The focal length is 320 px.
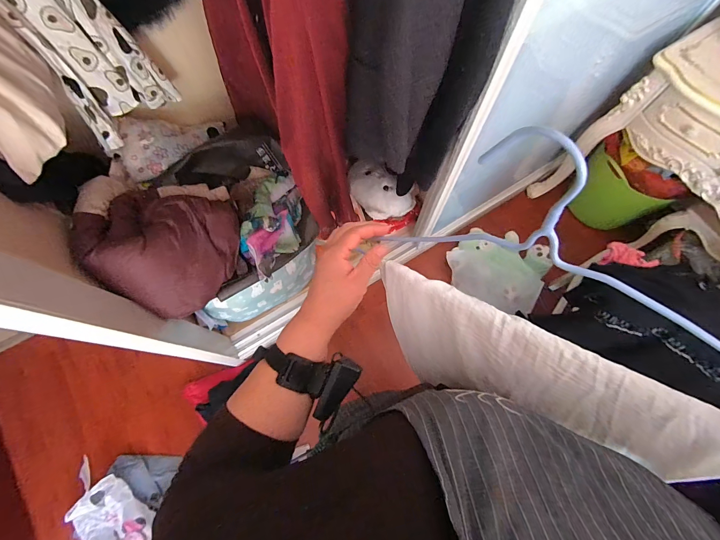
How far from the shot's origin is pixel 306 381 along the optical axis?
35.3 centimetres

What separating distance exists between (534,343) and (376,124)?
0.545 m

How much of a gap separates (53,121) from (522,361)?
826mm

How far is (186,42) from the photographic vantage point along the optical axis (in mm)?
835

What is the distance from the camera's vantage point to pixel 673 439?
27.8 centimetres

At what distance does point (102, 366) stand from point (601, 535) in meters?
1.714

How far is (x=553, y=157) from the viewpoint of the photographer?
1.491 meters

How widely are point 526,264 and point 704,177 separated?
0.590 meters

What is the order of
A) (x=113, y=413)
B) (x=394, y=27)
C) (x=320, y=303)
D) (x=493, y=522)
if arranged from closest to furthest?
(x=493, y=522) → (x=320, y=303) → (x=394, y=27) → (x=113, y=413)

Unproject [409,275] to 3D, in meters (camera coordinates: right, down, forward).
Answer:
(0.062, 0.006, 0.404)

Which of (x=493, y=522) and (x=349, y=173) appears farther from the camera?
(x=349, y=173)

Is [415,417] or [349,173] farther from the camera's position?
[349,173]

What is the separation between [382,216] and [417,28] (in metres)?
0.815

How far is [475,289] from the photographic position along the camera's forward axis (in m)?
1.339

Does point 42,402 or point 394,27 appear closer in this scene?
point 394,27

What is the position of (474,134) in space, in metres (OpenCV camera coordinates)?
(0.278, -0.327, 0.785)

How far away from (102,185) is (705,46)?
165.9 centimetres

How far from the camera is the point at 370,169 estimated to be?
128.6cm

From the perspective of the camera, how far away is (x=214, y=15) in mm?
685

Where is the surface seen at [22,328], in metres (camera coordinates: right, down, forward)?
(-0.496, 0.085, 0.477)

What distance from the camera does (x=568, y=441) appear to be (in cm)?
26.7

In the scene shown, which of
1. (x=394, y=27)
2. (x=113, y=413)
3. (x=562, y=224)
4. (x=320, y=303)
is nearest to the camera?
(x=320, y=303)

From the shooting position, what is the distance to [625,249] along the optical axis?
1073 millimetres
